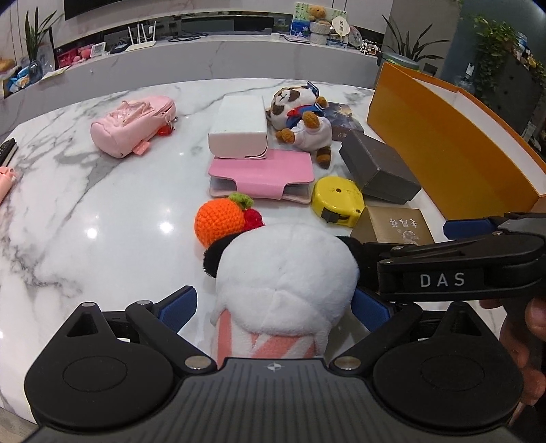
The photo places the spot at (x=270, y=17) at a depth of 133.1 cm.
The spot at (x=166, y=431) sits 3.5 cm from the camera.
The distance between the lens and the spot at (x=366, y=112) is 39.9 cm.
